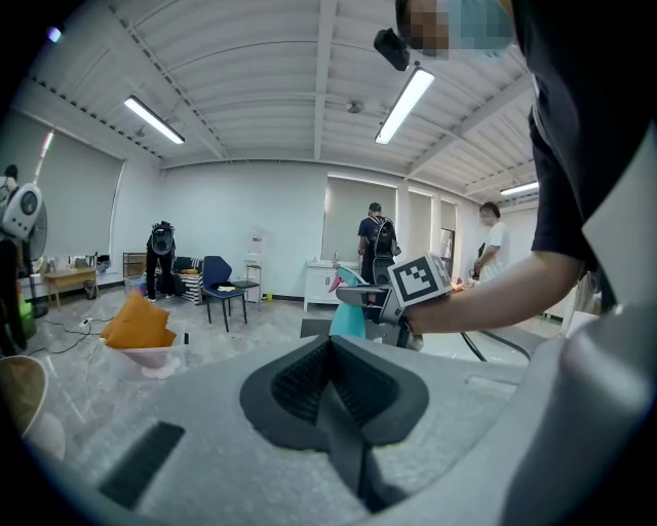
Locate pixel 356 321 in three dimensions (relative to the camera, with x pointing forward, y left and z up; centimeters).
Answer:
(29.6, -5.5, -12.3)

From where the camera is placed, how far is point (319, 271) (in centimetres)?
245.0

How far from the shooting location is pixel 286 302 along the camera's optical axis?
278.3cm

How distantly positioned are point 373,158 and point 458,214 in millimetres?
2762

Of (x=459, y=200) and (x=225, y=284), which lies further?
(x=459, y=200)

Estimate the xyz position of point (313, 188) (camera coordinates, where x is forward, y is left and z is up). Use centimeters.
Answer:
(290.3, 31.0, 141.3)

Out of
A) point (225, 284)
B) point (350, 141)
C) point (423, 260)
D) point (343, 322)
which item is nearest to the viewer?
point (423, 260)

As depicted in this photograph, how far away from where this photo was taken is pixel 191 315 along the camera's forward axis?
1650 mm

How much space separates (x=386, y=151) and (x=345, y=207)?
1.35m

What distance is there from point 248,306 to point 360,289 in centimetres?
258.6

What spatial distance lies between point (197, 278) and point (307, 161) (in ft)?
9.85

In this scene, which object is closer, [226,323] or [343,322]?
[343,322]

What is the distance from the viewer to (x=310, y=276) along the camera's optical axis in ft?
7.99

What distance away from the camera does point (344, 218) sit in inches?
119.82

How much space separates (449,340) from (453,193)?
14.892ft

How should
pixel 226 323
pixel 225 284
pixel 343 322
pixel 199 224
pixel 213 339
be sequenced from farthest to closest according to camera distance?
pixel 199 224 → pixel 225 284 → pixel 226 323 → pixel 213 339 → pixel 343 322

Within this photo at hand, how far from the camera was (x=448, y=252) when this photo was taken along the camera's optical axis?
3.59 metres

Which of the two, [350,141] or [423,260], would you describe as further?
[350,141]

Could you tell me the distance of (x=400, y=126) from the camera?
179.0cm

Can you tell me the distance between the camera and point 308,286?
8.010 feet

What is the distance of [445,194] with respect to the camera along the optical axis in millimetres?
3263

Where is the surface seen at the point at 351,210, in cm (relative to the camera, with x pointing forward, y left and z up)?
(305.9, -45.5, 101.4)

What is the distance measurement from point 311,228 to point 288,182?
1047 mm
